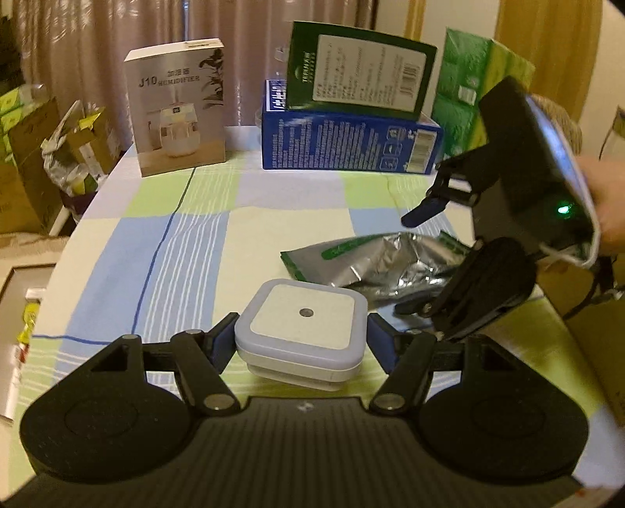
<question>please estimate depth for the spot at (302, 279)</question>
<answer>It's about 0.239 m away.</answer>
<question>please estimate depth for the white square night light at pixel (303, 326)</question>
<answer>It's about 0.123 m away.</answer>
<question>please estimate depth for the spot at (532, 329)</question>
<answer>It's about 0.240 m away.</answer>
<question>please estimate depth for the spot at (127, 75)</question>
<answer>It's about 0.267 m away.</answer>
